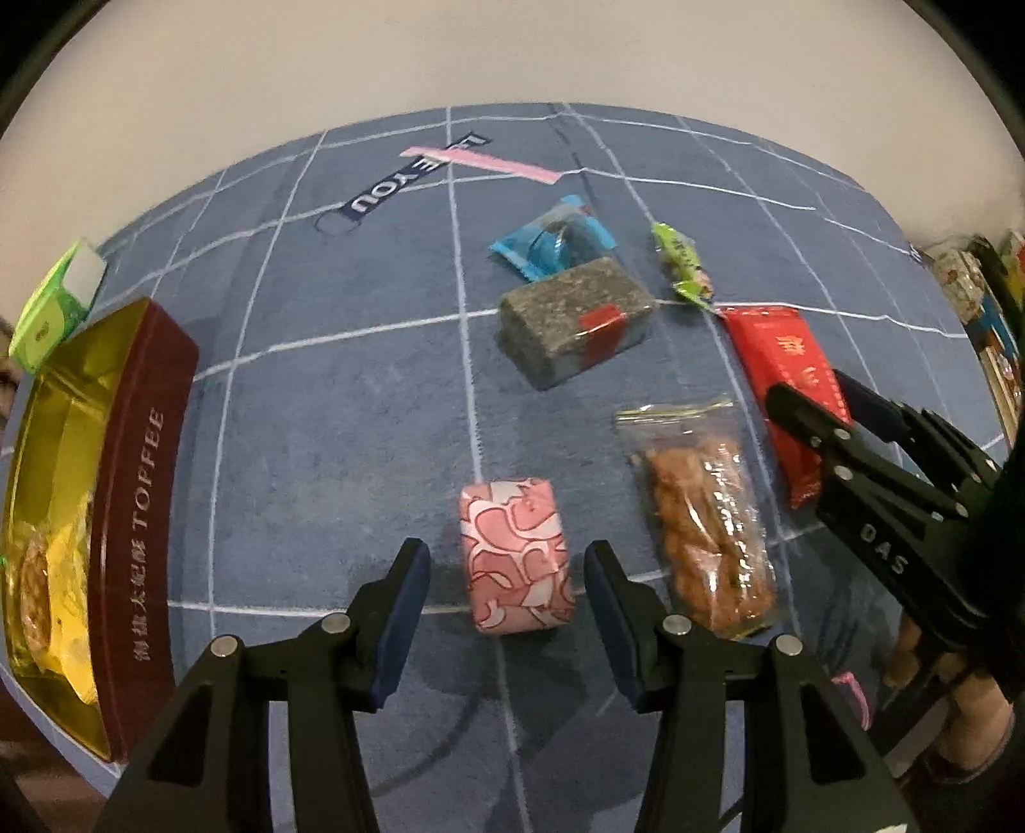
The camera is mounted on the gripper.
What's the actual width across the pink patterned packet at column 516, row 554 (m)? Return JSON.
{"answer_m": 0.032}
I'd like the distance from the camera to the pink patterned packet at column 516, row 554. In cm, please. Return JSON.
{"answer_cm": 11.3}
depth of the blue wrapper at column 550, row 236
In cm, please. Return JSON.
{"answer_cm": 16.9}
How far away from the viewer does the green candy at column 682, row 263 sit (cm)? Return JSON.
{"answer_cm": 17.4}
